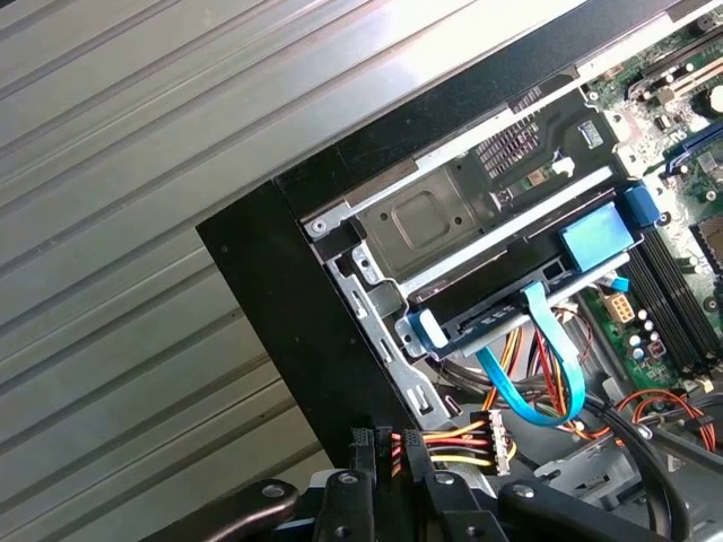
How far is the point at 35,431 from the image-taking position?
343 millimetres

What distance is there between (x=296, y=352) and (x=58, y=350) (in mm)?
275

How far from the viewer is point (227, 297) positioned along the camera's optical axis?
347mm

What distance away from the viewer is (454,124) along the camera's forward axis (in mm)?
173

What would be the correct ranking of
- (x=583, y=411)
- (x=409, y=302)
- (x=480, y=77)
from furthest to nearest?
(x=583, y=411), (x=409, y=302), (x=480, y=77)

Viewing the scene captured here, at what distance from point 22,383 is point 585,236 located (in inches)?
15.92

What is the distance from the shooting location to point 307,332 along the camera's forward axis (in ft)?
0.562

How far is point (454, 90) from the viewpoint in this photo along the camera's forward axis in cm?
17.3

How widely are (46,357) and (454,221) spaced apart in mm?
334

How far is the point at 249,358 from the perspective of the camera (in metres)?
0.347

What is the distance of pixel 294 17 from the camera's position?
34.9 centimetres

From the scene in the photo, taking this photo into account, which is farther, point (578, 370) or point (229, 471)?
point (229, 471)

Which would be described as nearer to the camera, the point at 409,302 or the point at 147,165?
the point at 409,302

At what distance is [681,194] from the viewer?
0.335 meters

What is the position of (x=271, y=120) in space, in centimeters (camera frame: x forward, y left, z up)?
(34.9, 7.0, 12.3)

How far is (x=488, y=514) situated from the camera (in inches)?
3.54

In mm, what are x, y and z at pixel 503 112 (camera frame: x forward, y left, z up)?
(179, -57, 66)

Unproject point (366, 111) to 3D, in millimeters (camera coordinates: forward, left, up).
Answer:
(350, -4, 130)

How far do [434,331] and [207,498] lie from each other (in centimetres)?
26.8

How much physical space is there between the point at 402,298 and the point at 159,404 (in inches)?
9.86

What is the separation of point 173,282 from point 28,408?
5.86 inches

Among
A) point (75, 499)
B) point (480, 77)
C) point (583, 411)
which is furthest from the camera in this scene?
point (75, 499)

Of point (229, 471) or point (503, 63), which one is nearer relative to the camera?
point (503, 63)
